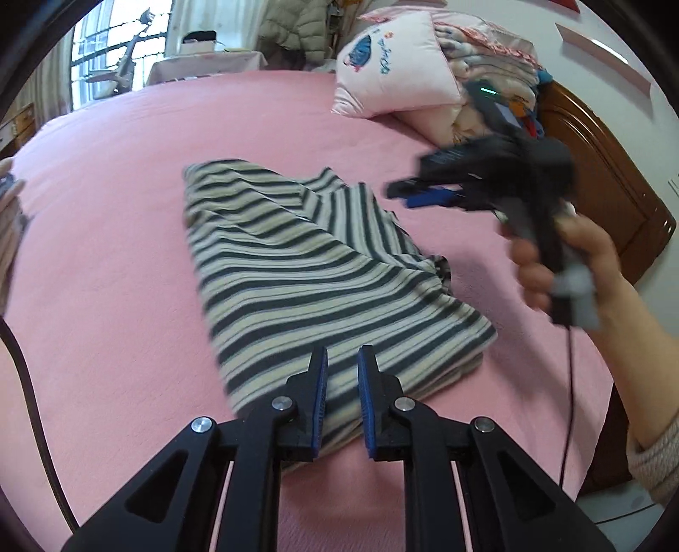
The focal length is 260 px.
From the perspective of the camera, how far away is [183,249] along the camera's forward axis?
21.2 cm

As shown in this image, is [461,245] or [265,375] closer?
[265,375]

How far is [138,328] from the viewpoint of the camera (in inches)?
6.08

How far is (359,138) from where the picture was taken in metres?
0.53

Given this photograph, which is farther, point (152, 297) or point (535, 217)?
point (152, 297)

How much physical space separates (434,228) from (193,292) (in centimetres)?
31.5

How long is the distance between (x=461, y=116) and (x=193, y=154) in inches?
29.54

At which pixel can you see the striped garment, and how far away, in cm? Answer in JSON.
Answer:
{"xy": [322, 272], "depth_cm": 22.0}

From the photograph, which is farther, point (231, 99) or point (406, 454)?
point (231, 99)

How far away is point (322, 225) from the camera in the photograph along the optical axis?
0.895 feet

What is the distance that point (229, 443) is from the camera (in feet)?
0.21

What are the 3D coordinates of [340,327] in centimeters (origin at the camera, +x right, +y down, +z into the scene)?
(0.1, 2.6, 17.9)

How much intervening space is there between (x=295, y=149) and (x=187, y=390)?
1.336ft

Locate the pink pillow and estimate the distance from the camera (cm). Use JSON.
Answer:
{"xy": [390, 71], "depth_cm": 50.3}

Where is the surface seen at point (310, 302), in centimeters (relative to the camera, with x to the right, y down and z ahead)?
(-2.0, 1.0, 19.0)

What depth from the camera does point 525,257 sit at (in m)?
0.15

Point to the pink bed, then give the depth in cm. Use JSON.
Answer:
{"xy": [127, 263], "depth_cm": 18.5}

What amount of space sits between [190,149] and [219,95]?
46.7 cm

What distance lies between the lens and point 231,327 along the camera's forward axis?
162 millimetres

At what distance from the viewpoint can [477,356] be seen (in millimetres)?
203
